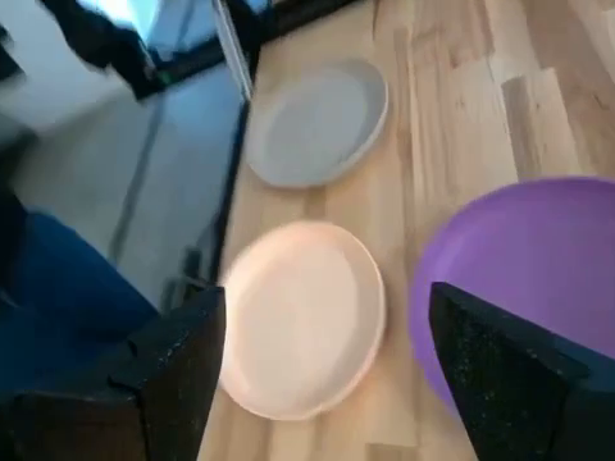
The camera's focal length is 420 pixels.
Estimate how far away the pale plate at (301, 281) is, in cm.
39.4
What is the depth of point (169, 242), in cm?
178.6
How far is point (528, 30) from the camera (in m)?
0.41
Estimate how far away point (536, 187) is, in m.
0.32
